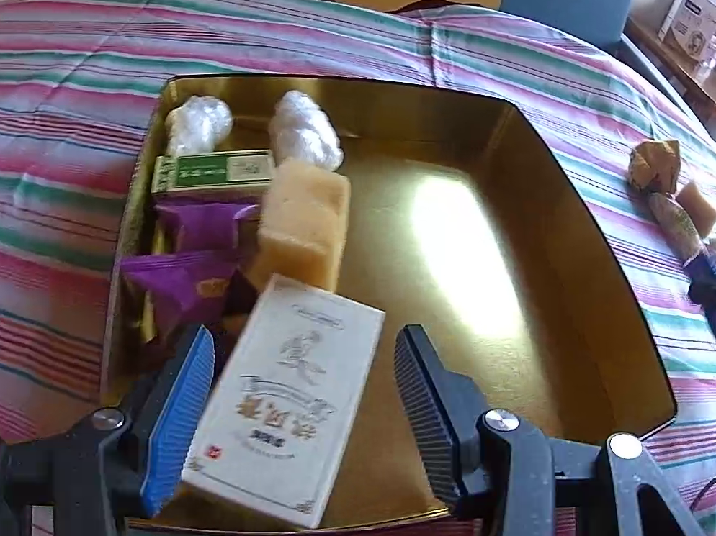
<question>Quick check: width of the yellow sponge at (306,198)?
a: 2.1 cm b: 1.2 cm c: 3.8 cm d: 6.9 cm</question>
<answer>c</answer>
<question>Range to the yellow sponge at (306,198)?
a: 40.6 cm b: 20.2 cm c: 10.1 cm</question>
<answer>b</answer>
